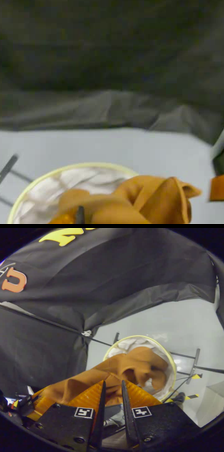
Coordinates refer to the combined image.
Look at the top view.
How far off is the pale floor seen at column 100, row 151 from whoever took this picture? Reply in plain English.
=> The distance between the lens and the pale floor seen at column 100, row 151 is 0.97 m.
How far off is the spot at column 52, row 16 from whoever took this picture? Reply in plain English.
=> The distance between the lens and the spot at column 52, row 16 is 0.60 m.
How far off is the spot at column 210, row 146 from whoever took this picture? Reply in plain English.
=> The distance between the lens and the spot at column 210, row 146 is 1.06 m.
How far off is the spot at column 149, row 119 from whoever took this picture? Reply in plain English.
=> The distance between the lens and the spot at column 149, row 119 is 1.04 m.
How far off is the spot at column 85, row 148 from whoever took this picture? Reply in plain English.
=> The distance between the lens and the spot at column 85, row 148 is 0.97 m.
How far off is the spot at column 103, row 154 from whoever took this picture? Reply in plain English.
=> The distance between the lens and the spot at column 103, row 154 is 0.96 m.
